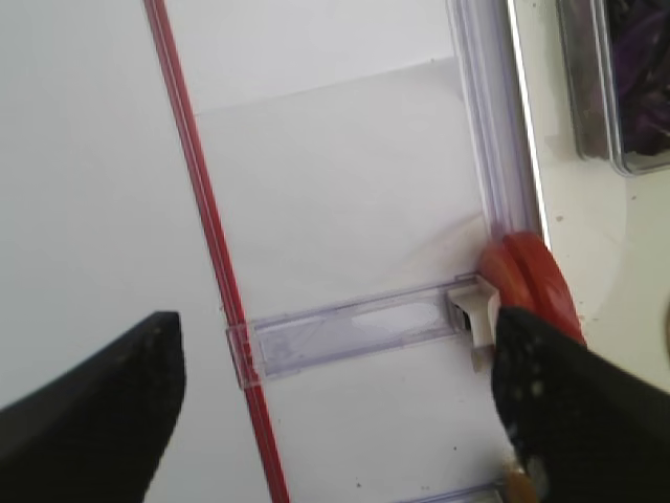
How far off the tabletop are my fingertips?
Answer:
18.2 centimetres.
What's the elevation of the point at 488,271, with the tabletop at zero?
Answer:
3.5 centimetres.
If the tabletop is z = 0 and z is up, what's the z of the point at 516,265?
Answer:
5.1 centimetres.
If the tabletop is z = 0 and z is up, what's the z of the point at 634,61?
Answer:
3.0 centimetres.
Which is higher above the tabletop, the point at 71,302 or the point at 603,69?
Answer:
The point at 603,69.
